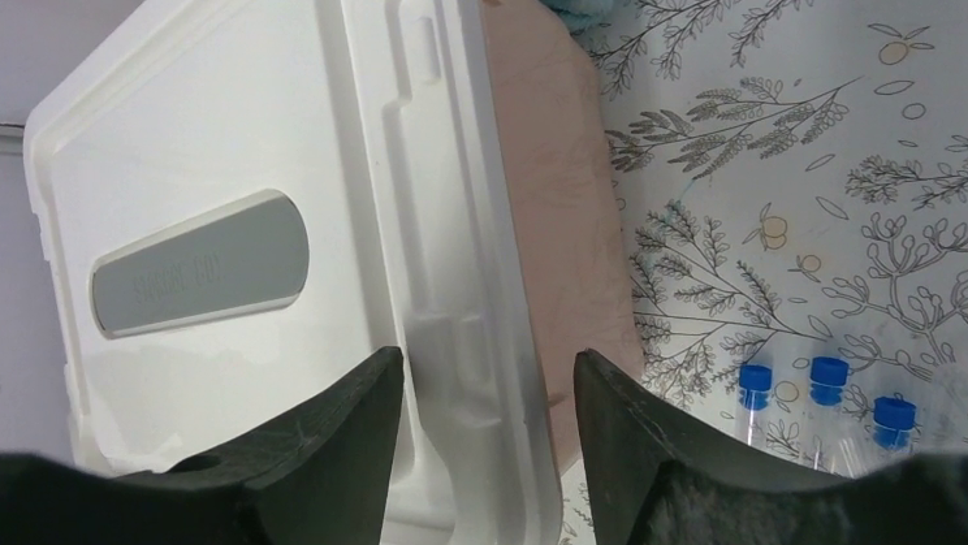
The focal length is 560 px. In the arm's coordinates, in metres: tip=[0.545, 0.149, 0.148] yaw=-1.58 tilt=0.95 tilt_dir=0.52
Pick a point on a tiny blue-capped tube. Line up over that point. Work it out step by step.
Tiny blue-capped tube: at (893, 410)
Where the gripper would land: (487, 359)
Offset right in the image ~ 0.089 m
Offset up in the image ~ -0.033 m
Image right, in the arm's axes = (cos(yaw), sin(yaw)) = (cos(-1.58), sin(-1.58)) = (-0.009, -1.000)
Image up, in the arm's axes = (-sin(yaw), cos(yaw)) = (1.000, -0.009)
Move = offset right * image right + offset up * image up = 0.089 * (-0.009, -1.000) + (-0.033) * (1.000, -0.009) = (-0.034, -0.089) m
Target = tip + move = (0.545, 0.149) + (-0.034, -0.089) = (0.511, 0.060) m
Distance to move = sqrt((-0.034)**2 + (-0.089)**2) = 0.095 m
Lined up already (within 0.02 m)? 0.095 >= 0.02, so no
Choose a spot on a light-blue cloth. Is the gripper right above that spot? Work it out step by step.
Light-blue cloth: at (571, 0)
Where the gripper would land: (487, 359)
Offset right in the image ~ -0.030 m (measured parallel to the ground, though from here the point appears right of the landing spot)
Offset up in the image ~ 0.133 m
Image right, in the arm's axes = (cos(yaw), sin(yaw)) = (cos(-1.58), sin(-1.58)) = (-0.009, -1.000)
Image up, in the arm's axes = (-sin(yaw), cos(yaw)) = (1.000, -0.009)
Move = offset right * image right + offset up * image up = -0.030 * (-0.009, -1.000) + 0.133 * (1.000, -0.009) = (0.133, 0.029) m
Target = tip + move = (0.545, 0.149) + (0.133, 0.029) = (0.678, 0.178) m
Distance to move = sqrt(0.133**2 + 0.029**2) = 0.136 m
Lined up (within 0.02 m)? 0.136 >= 0.02, so no
